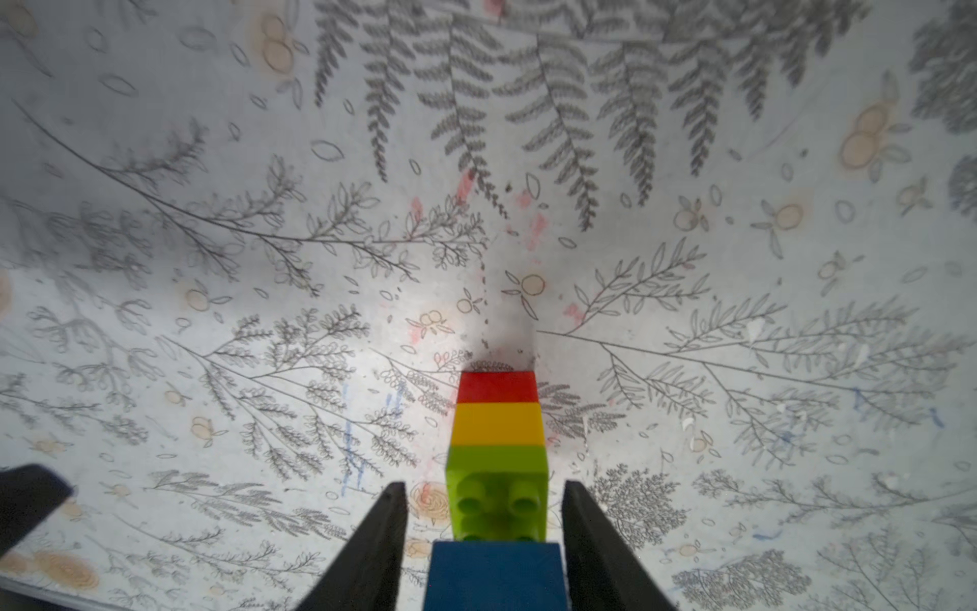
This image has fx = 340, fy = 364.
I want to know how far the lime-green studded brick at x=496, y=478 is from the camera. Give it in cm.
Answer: About 10.3 centimeters.
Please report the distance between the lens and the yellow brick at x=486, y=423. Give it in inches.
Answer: Depth: 4.7 inches.
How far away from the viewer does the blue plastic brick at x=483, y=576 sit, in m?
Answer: About 0.080 meters from the camera.
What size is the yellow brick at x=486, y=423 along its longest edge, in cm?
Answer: Estimated 3.1 centimeters.
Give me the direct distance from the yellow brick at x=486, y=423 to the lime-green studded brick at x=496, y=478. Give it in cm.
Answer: It's about 1.9 centimeters.
